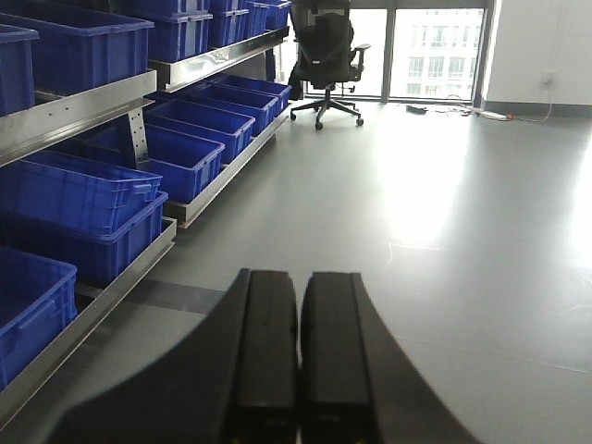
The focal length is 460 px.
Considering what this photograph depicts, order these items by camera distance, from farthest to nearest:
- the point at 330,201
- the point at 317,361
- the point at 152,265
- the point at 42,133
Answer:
the point at 330,201
the point at 152,265
the point at 42,133
the point at 317,361

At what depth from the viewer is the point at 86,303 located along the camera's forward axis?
1.29 meters

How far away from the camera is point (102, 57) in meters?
1.23

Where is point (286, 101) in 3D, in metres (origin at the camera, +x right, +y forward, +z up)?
(0.041, 3.267, 0.725)

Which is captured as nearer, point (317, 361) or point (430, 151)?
point (317, 361)

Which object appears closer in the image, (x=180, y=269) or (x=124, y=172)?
(x=124, y=172)

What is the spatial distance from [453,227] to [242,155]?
43.47 inches

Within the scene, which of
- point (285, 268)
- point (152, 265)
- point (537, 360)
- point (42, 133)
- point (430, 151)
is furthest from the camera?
point (430, 151)

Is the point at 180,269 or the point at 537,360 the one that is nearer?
the point at 537,360

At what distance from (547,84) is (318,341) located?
172.03 inches

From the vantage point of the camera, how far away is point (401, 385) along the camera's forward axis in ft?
0.26

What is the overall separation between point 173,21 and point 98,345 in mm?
1094

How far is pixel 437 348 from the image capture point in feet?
4.52

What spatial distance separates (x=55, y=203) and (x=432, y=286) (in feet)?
4.20

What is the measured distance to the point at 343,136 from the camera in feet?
11.16

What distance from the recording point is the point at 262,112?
265.8 cm

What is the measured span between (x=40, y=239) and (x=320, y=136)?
2.37 metres

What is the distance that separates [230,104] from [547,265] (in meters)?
1.80

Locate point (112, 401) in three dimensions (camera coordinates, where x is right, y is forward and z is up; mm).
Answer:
(-25, 68, -29)

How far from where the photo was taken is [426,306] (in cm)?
156.2

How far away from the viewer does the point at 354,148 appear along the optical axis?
311.8 centimetres

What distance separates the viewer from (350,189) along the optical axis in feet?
8.19

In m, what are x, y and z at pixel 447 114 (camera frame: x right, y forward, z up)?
(1.419, 3.889, 0.751)
